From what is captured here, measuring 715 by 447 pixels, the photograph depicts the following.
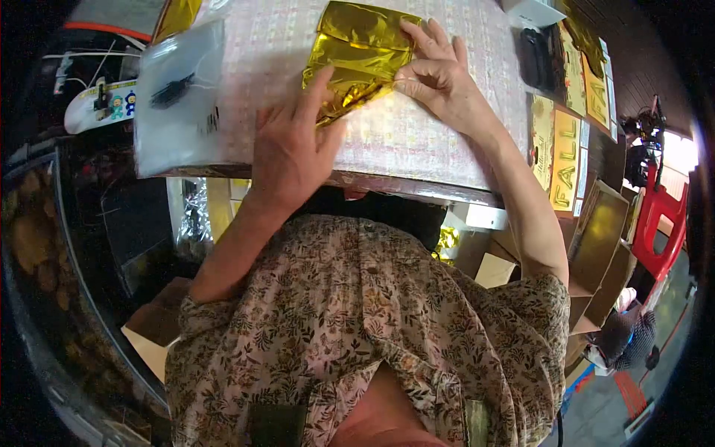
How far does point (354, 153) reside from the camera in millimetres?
292

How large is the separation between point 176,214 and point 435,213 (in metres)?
1.244

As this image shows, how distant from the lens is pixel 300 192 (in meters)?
0.231

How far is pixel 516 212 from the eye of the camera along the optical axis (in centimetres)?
24.5

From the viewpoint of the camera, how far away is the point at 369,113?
0.915ft

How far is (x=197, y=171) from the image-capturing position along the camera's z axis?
0.300 metres

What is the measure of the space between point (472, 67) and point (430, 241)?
409 mm

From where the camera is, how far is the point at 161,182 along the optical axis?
891 millimetres

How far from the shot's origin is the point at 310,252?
11.85 inches

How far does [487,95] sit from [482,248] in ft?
2.787

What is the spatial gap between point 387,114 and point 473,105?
114mm

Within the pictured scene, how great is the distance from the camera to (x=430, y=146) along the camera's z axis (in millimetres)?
282

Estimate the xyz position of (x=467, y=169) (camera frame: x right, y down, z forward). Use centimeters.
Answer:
(16.0, -7.4, 28.5)

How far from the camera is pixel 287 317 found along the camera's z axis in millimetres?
216

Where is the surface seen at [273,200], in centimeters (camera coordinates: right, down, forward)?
(-8.0, -2.3, 22.2)

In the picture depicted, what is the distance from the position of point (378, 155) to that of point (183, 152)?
0.309 meters

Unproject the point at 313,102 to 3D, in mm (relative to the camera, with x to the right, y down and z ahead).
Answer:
(-38, -116, 200)

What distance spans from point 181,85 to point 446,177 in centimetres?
44.4
